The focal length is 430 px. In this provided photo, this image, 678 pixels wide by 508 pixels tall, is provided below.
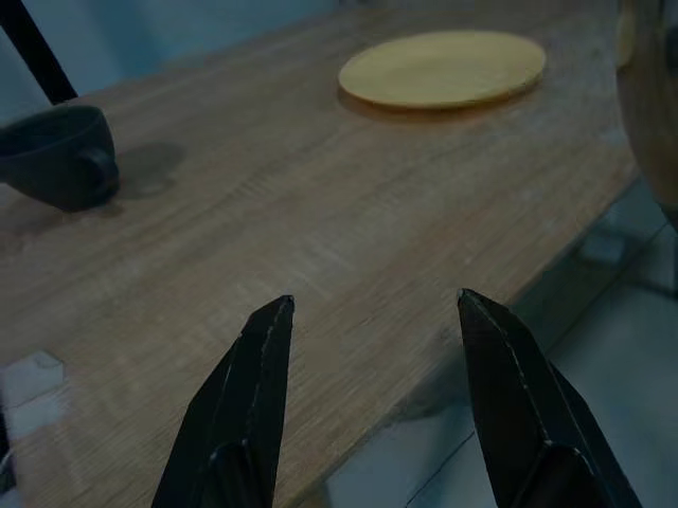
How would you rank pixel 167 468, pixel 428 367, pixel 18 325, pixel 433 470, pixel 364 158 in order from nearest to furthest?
pixel 167 468
pixel 428 367
pixel 18 325
pixel 364 158
pixel 433 470

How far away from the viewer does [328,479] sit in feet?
0.542

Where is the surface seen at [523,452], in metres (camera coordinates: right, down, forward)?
(0.030, 0.033, 0.071)

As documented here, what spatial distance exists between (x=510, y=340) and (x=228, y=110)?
467 mm

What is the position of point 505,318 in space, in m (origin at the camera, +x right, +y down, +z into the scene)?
(0.034, 0.014, 0.091)

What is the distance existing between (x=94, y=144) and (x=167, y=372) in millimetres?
195

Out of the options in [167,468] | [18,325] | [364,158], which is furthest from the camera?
[364,158]

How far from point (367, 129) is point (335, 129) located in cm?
3.1

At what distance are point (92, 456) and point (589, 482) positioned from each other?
195 millimetres

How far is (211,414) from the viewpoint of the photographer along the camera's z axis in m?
0.071

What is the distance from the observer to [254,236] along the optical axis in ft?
0.951

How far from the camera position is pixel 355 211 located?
11.47 inches

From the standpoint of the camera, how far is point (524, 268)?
0.224 m

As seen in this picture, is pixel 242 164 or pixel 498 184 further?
pixel 242 164

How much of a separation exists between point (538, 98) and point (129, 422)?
382 mm

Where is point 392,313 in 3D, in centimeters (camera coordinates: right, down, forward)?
(2.5, 3.1, 21.6)

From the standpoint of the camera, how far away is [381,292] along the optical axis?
22.9 centimetres

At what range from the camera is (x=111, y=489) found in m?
0.170

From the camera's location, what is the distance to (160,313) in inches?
9.75

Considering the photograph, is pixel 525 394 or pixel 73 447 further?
pixel 73 447

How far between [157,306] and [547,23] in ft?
1.774

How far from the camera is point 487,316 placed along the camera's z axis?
0.093 meters

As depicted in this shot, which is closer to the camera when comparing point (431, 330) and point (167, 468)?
point (167, 468)
